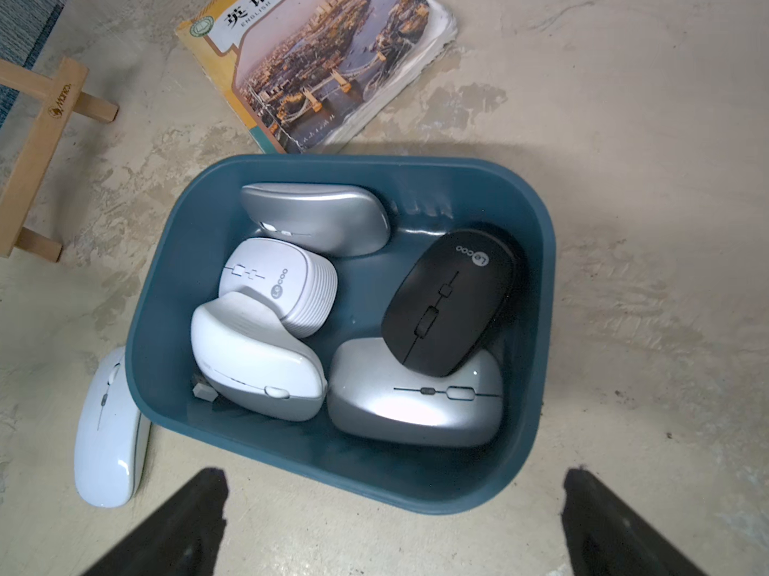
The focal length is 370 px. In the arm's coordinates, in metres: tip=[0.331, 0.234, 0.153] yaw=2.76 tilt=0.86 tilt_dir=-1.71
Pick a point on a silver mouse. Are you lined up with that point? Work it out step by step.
Silver mouse: pixel (386, 402)
Spot straight below the gripper: (453, 463)
Error right in the image ≈ -0.037 m
Error up in the image ≈ 0.030 m
Image right, in the arm's axes = (cos(yaw), sin(yaw)) = (cos(2.76), sin(2.76)) = (-0.928, 0.372)
Image up, in the arm's axes = (-sin(yaw), cos(yaw)) = (-0.372, -0.928)
Move = error right · image right + error up · image up = -0.037 · (-0.928, 0.372) + 0.030 · (-0.372, -0.928) = (0.023, -0.042) m
Goal = tip + move = (0.331, 0.234) + (0.023, -0.042) = (0.354, 0.192) m
Distance to move = √(0.023² + (-0.042)²) = 0.048 m
Lined up (within 0.02 m)? 0.048 ≥ 0.02, so no
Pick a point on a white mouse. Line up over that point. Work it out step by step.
White mouse: pixel (113, 425)
Spot straight below the gripper: (453, 463)
Error right in the image ≈ -0.250 m
Error up in the image ≈ 0.017 m
Image right, in the arm's axes = (cos(yaw), sin(yaw)) = (cos(2.76), sin(2.76)) = (-0.928, 0.372)
Image up, in the arm's axes = (-sin(yaw), cos(yaw)) = (-0.372, -0.928)
Move = error right · image right + error up · image up = -0.250 · (-0.928, 0.372) + 0.017 · (-0.372, -0.928) = (0.226, -0.109) m
Goal = tip + move = (0.331, 0.234) + (0.226, -0.109) = (0.557, 0.125) m
Distance to move = √(0.226² + (-0.109)²) = 0.251 m
Lined up before moving (within 0.02 m)? 0.251 ≥ 0.02, so no
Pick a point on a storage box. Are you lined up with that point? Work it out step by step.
Storage box: pixel (437, 195)
Spot straight below the gripper: (453, 463)
Error right in the image ≈ 0.000 m
Error up in the image ≈ 0.145 m
Image right, in the arm's axes = (cos(yaw), sin(yaw)) = (cos(2.76), sin(2.76)) = (-0.928, 0.372)
Image up, in the arm's axes = (-sin(yaw), cos(yaw)) = (-0.372, -0.928)
Move = error right · image right + error up · image up = 0.000 · (-0.928, 0.372) + 0.145 · (-0.372, -0.928) = (-0.054, -0.135) m
Goal = tip + move = (0.331, 0.234) + (-0.054, -0.135) = (0.277, 0.099) m
Distance to move = √((-0.054)² + (-0.135)²) = 0.145 m
Lined up (within 0.02 m)? 0.145 ≥ 0.02, so no
